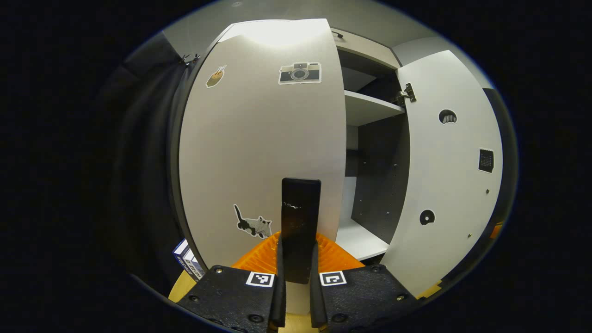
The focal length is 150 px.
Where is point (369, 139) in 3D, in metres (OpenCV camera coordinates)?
(0.261, -0.116, 0.472)

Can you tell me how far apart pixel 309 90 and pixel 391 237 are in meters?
0.445

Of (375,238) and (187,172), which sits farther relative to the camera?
(375,238)

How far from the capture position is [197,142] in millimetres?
186

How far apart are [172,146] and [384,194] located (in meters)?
0.532

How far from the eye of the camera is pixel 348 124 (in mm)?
522

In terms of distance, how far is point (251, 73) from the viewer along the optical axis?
158 mm

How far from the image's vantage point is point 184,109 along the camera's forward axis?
18.1 cm

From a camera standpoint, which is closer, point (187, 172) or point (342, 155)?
point (342, 155)

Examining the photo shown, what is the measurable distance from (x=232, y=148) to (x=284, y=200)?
109 millimetres

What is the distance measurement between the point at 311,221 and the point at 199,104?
0.248 metres

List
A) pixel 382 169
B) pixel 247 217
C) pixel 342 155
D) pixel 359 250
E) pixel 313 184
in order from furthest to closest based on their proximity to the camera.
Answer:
pixel 382 169 → pixel 359 250 → pixel 247 217 → pixel 342 155 → pixel 313 184

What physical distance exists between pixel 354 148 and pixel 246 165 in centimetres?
48.3

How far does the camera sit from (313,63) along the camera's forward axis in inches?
5.57

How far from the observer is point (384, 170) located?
0.396 metres

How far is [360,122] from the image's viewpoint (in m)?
0.476

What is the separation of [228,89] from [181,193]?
202 mm

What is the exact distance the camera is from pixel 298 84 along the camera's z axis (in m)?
0.147

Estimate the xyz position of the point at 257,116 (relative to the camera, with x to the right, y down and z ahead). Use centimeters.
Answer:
(-4.6, -6.9, 16.2)

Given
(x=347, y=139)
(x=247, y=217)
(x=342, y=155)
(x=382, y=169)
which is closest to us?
(x=342, y=155)

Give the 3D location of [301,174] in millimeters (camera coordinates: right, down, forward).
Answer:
(5, 8, 156)

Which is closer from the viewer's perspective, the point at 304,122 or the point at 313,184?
the point at 313,184

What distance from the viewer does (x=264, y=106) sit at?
0.158 m
